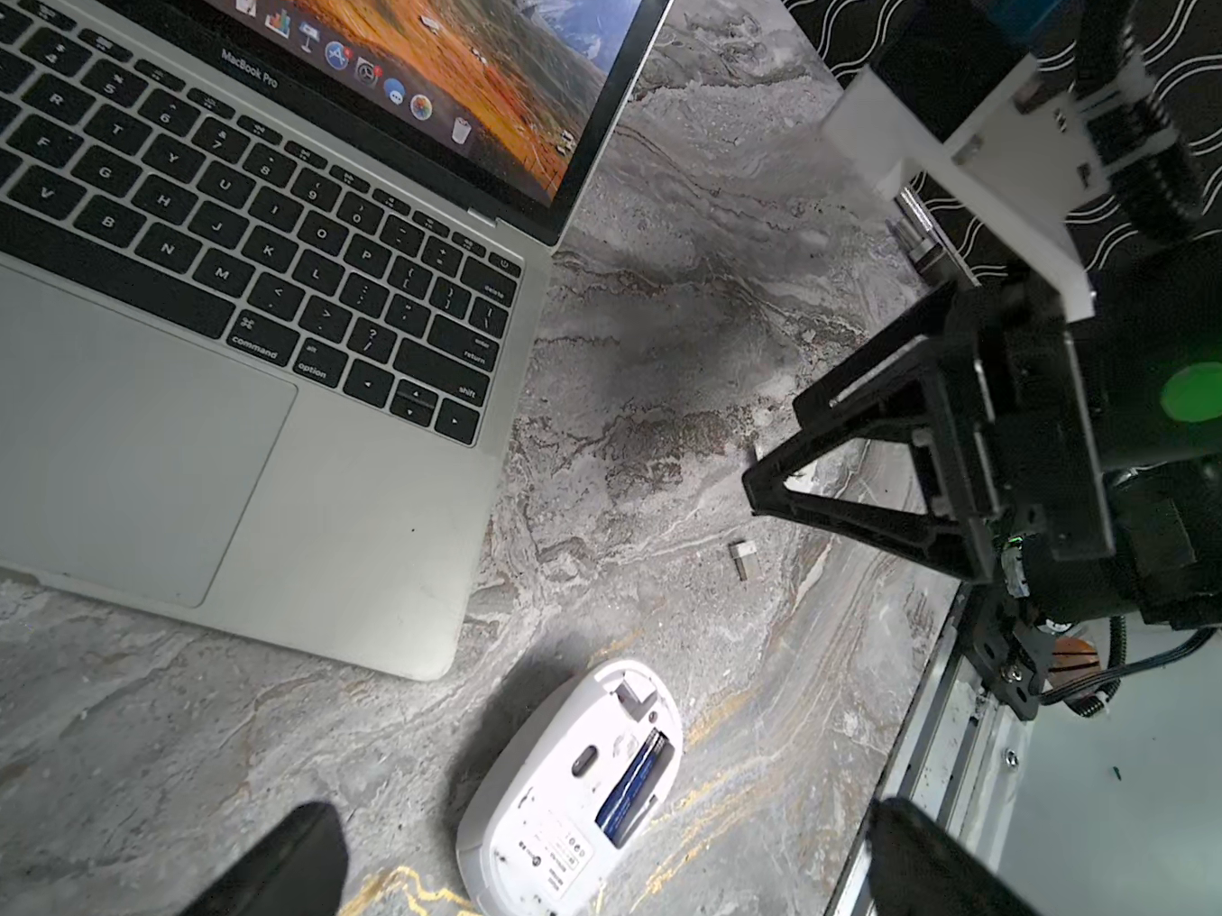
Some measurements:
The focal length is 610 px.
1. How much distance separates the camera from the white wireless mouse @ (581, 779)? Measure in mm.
219 mm.
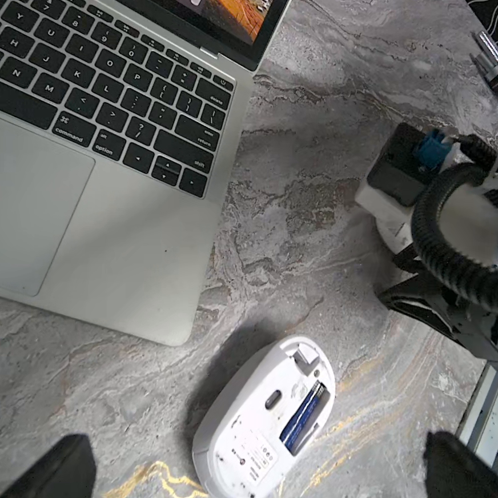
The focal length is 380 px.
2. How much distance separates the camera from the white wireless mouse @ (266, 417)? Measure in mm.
216 mm.
